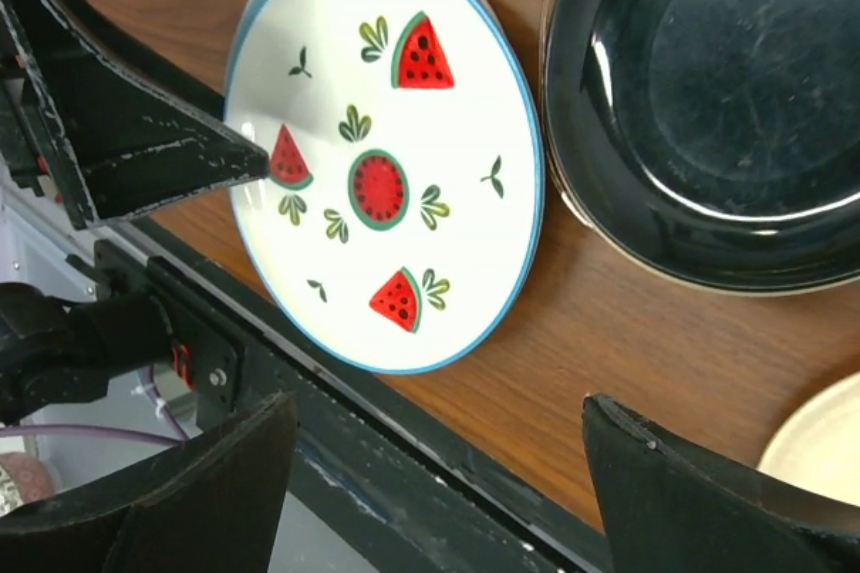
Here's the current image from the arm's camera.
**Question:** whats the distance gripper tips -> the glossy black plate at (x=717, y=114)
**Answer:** About 14.2cm straight-line.

